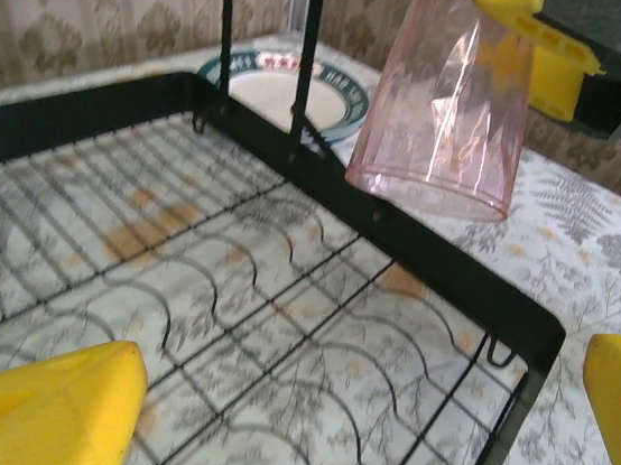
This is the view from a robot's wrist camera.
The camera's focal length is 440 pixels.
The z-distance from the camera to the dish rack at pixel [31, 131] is thirty-five centimetres.
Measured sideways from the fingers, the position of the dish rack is twenty-six centimetres to the left.
